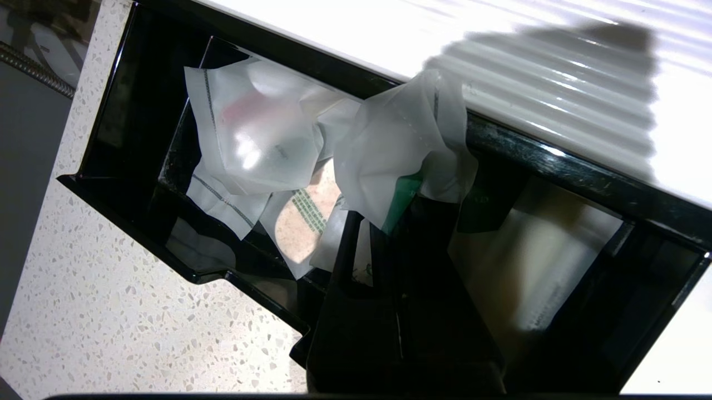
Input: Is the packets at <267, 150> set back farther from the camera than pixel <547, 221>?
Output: Yes.
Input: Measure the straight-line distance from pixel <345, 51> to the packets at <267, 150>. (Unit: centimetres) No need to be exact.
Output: 5 centimetres.
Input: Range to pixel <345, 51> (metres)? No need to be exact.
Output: 0.10 metres.
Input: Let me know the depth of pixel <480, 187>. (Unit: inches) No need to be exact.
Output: 4 inches.
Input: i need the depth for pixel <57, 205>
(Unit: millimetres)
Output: 239 millimetres.
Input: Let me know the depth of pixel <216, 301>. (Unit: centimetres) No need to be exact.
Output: 20 centimetres.
